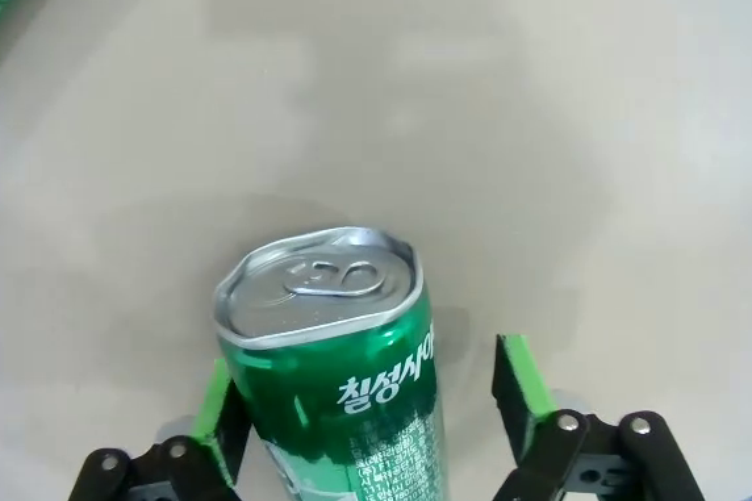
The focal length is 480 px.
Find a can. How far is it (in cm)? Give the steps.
Location: (324, 310)
Edge pixels: (239, 389), (435, 363)
Span in pixels = √((435 - 239)² + (389 - 363)²) = 198 px
True span ≈ 4.7 cm
Depth = focal length × true span / span in pixels = 480 × 4.7 / 198 = 11.4 cm
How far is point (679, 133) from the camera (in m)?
0.130
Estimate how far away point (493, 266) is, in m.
0.143
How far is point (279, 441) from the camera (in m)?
0.107
